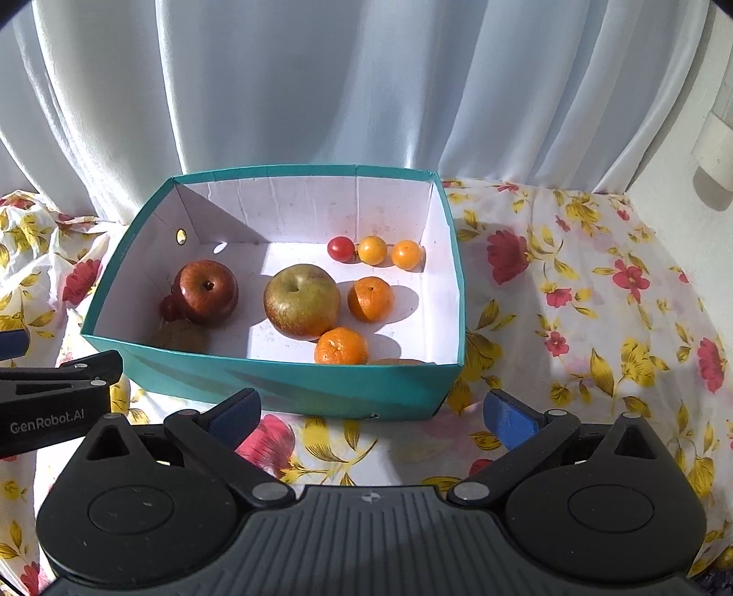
The surface at column 307, row 378 — depth? No need to be exact. Tell me briefly.
Answer: 0.21 meters.
Need depth of the surface at column 220, row 482 from the camera. No need to be exact. Tell me briefly.
Answer: About 0.05 meters.
Depth of the surface at column 531, row 395 from the viewer? No need to be exact. Tell me briefly.
Answer: Depth: 0.29 meters.
What's the range from the camera to the surface at column 181, row 95? No need to be exact. Tell me briefly.
Answer: It's 0.27 meters away.
The surface at column 258, row 119 — depth? No need to be exact. Tell me briefly.
Answer: Approximately 0.34 meters.
Which sits closer to the camera, the surface at column 235, row 437 or the surface at column 145, row 152, in this frame? Tell me briefly.
Answer: Should be the surface at column 235, row 437.
distance from the surface at column 181, row 95 to the surface at column 145, row 152? No need to be exact. Tell me briefly.
Answer: Just about 0.10 meters.
